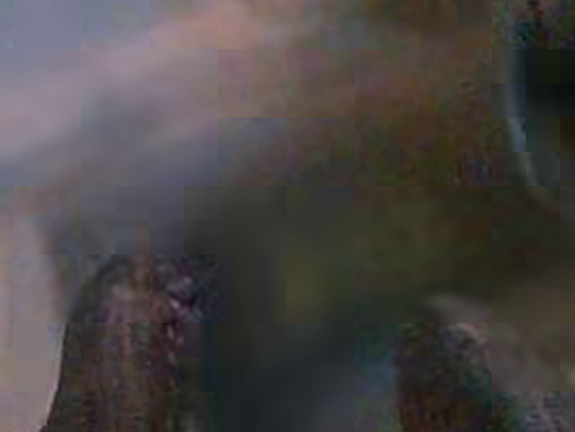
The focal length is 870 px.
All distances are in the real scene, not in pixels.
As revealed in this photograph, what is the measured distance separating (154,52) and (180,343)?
42.6 cm

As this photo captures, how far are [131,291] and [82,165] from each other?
16.58 inches

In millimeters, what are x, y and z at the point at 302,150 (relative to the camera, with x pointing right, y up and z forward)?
(7, 34, 467)

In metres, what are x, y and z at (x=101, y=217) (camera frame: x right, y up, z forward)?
(-0.102, -0.001, 0.463)

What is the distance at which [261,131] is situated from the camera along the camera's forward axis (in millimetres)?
502

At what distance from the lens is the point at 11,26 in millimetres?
462

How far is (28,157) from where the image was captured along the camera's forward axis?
48.7 centimetres

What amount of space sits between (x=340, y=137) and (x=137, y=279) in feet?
1.256

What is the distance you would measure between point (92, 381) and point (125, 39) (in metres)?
0.433

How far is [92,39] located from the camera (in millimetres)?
480

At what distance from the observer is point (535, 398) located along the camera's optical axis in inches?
3.00

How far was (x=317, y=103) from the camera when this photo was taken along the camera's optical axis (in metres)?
0.514

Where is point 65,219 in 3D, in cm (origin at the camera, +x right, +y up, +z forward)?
(-12.6, -0.2, 47.4)

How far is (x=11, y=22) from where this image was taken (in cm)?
46.1

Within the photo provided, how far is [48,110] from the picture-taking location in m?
0.484

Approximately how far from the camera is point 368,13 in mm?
520
